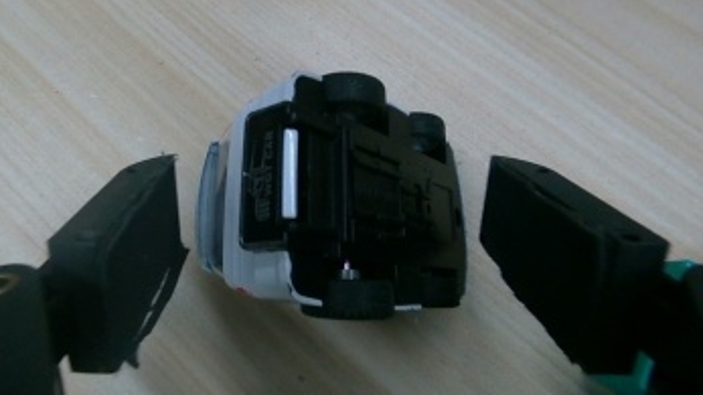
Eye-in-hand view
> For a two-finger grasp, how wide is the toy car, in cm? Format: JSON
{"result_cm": 5.3}
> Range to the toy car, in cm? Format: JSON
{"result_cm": 7.6}
